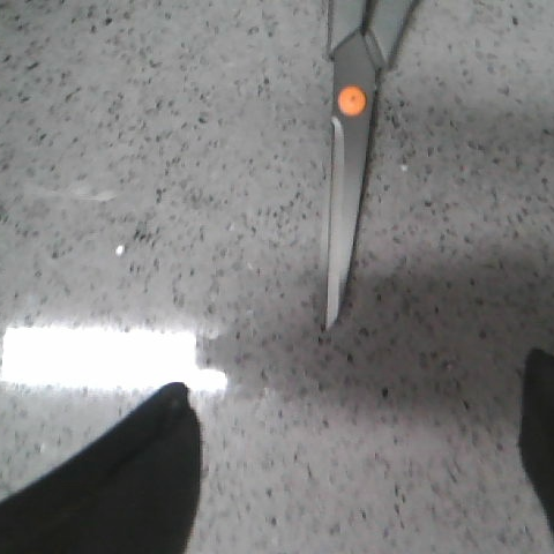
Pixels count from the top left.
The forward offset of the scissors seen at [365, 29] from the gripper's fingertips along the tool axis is 13 cm.
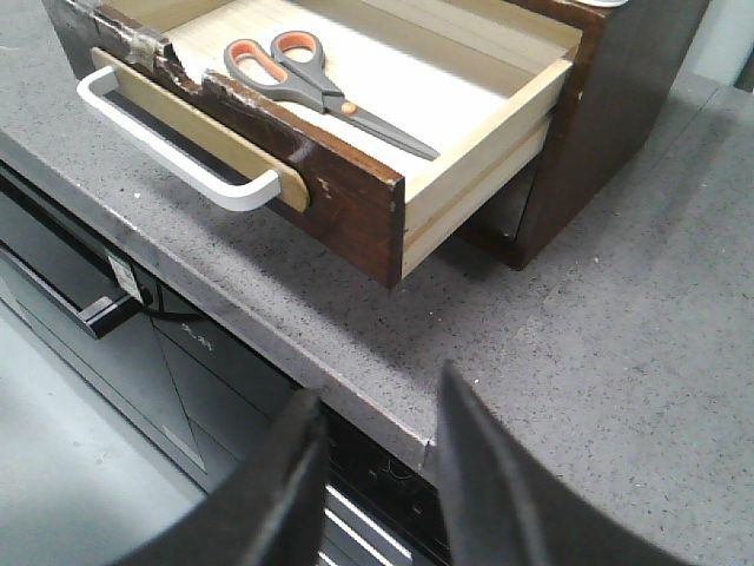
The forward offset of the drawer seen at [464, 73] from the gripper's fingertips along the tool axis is 37 cm.
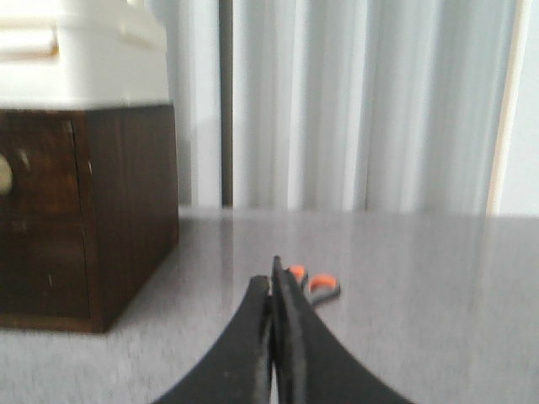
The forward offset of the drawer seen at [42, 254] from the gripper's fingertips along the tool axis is 24 cm.
